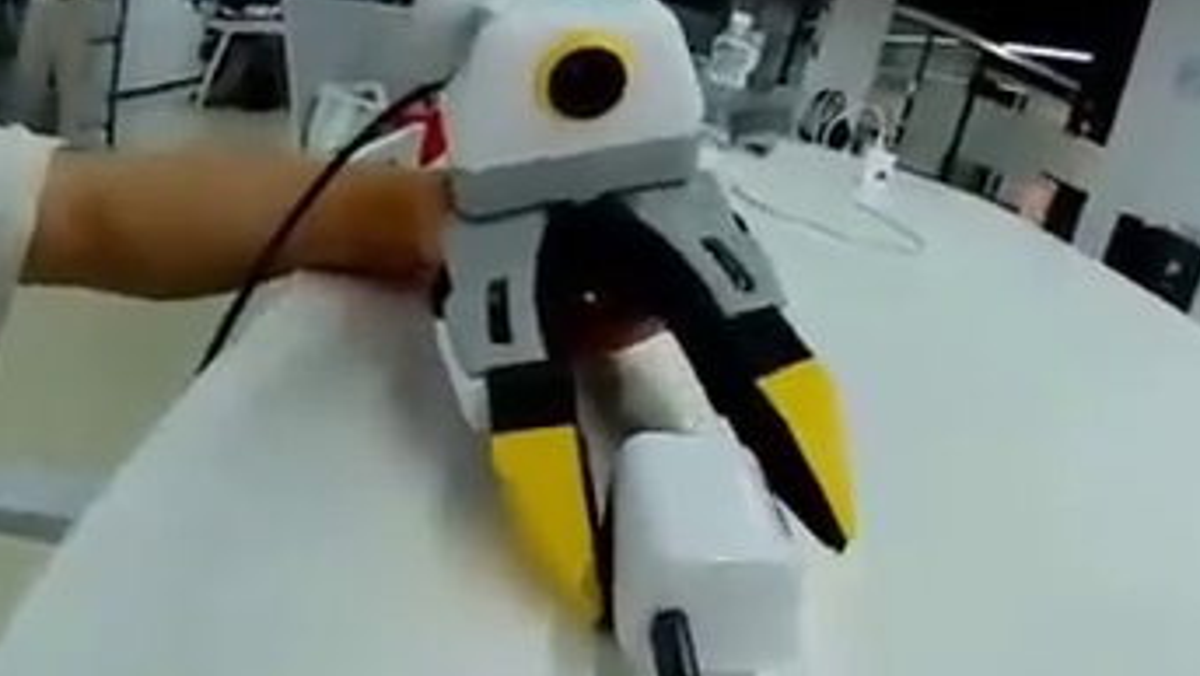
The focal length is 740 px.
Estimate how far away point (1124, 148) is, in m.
2.90
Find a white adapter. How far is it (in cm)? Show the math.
Location: (704, 548)
Endpoints: (613, 553), (795, 553)
Size in pixels = 795 - 613 = 182 px
Physical size ≈ 3.8 cm
Distance = focal length · physical size / size in pixels = 740 · 3.8 / 182 = 15.5 cm
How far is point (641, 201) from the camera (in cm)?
23.0
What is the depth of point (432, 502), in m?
0.19
